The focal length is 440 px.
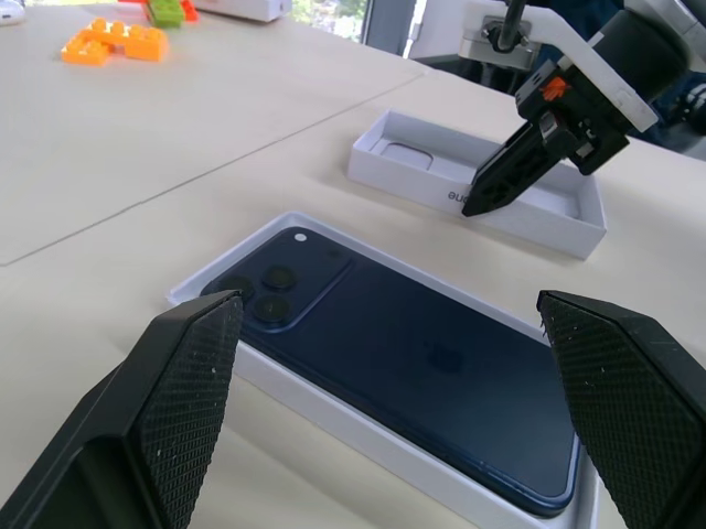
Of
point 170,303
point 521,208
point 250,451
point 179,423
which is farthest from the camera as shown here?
point 521,208

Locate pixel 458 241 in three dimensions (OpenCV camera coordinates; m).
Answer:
(0.064, -0.018, 0.272)

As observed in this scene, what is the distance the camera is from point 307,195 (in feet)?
0.905

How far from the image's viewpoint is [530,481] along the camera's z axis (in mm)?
140

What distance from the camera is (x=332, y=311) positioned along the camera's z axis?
18.4cm

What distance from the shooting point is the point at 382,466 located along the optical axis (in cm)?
15.2

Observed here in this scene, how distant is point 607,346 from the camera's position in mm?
76

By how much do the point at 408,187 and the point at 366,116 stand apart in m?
0.139

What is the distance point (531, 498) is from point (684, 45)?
219 millimetres

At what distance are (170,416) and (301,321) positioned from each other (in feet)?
0.366

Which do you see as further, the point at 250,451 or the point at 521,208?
the point at 521,208

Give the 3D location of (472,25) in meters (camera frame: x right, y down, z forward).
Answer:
(0.059, -0.124, 0.216)

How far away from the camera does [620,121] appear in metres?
0.223

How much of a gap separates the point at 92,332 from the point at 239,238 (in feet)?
0.276

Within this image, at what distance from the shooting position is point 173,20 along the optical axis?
1.552 feet

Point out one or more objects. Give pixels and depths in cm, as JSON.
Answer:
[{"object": "upturned lid", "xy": [410, 185], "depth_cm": 29.3}]

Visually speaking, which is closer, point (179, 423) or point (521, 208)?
point (179, 423)

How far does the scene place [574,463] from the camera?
5.85 inches
